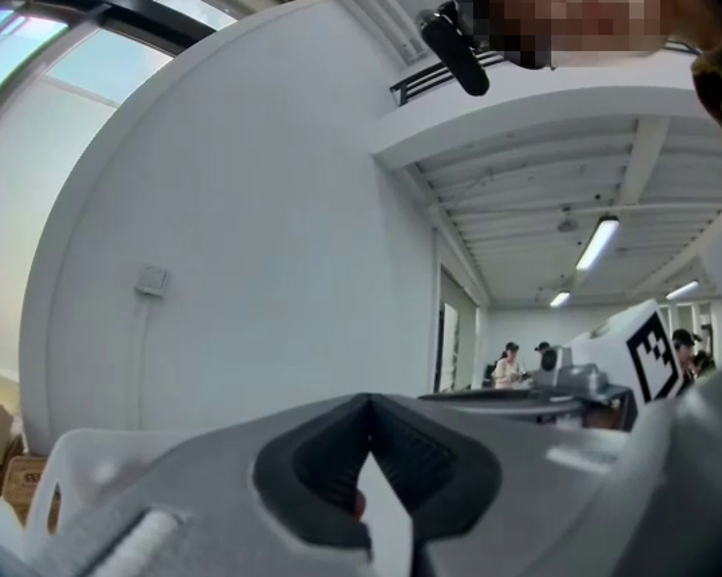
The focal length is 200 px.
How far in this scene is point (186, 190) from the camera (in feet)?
1.634

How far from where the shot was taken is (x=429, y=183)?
5.836 ft

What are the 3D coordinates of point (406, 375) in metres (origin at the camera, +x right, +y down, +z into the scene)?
(0.359, 0.681, 1.480)

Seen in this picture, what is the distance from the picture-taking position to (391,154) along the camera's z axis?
4.127 ft

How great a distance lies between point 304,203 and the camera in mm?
862

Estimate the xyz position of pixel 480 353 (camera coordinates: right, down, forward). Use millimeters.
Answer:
(3318, 1761, 4989)

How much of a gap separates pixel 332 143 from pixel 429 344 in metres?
1.804

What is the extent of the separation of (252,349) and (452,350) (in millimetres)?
3628

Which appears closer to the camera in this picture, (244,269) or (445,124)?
(244,269)

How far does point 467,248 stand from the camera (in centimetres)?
284.5

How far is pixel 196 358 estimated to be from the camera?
1.667ft

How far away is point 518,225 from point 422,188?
1.426 meters

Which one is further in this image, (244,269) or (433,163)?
(433,163)

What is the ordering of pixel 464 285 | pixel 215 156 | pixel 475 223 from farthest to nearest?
pixel 464 285, pixel 475 223, pixel 215 156

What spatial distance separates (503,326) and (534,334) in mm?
902

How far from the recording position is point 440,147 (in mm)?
1136

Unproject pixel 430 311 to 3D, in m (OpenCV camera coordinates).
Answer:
(0.687, 0.222, 1.924)

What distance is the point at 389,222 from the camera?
1398 mm

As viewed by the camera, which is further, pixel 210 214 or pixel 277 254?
pixel 277 254

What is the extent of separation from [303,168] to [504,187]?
5.965 ft

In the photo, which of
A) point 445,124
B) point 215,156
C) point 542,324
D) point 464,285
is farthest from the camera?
point 542,324

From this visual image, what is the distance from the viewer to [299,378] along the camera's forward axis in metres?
0.778

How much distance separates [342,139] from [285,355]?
122.2 cm
